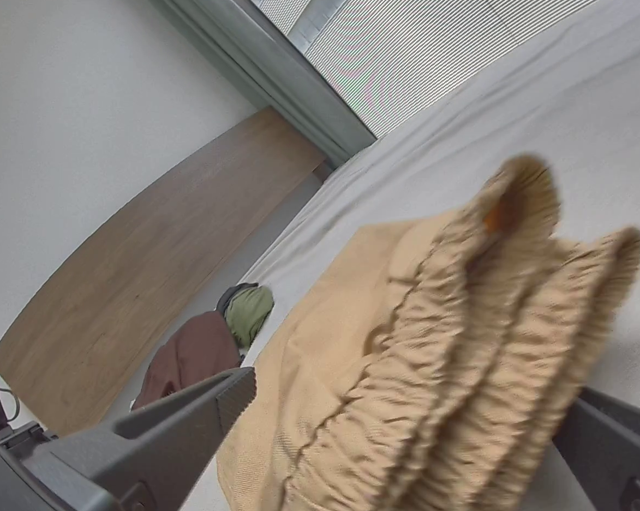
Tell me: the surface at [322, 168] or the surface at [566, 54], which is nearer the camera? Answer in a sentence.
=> Of the surface at [322, 168] and the surface at [566, 54], the camera is closer to the surface at [566, 54].
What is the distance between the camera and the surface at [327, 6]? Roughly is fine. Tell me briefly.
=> The surface at [327, 6] sits 36 in from the camera.
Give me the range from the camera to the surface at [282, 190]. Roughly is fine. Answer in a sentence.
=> The distance between the lens and the surface at [282, 190] is 47 in.
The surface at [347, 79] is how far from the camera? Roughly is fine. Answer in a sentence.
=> The estimated depth of the surface at [347, 79] from the camera is 43 in.
